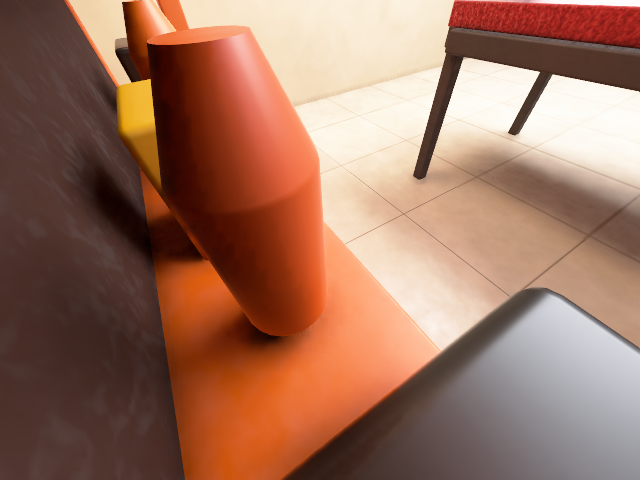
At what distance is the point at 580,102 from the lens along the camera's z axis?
2115 mm

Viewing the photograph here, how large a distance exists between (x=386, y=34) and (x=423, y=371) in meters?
3.278

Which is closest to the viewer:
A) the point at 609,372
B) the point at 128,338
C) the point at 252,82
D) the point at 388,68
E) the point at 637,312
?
the point at 609,372

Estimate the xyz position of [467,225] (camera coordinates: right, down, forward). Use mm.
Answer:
(755, -74, 1221)

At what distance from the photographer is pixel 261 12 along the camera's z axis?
6.067ft

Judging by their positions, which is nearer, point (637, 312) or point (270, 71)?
point (270, 71)

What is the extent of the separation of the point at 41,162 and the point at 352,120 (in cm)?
220.5

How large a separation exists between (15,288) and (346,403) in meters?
0.303

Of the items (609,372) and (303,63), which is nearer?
(609,372)

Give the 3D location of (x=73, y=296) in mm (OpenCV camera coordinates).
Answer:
(-216, 50, 209)

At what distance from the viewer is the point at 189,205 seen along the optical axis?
13.7 centimetres

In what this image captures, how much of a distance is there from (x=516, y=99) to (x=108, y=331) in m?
3.193

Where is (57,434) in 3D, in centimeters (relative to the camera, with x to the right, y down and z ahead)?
(-16.0, 11.8, 14.5)

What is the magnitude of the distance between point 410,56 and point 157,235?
11.199 feet

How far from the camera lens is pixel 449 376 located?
8.5 centimetres

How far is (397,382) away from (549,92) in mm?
3336

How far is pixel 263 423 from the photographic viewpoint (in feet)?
0.865

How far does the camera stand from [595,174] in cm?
143.6

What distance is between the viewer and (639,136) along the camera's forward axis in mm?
1689

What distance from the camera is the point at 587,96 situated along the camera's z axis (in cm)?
219.2

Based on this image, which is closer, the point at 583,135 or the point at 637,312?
the point at 637,312

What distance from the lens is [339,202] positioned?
4.588 feet

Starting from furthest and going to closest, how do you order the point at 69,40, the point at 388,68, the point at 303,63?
the point at 388,68, the point at 303,63, the point at 69,40
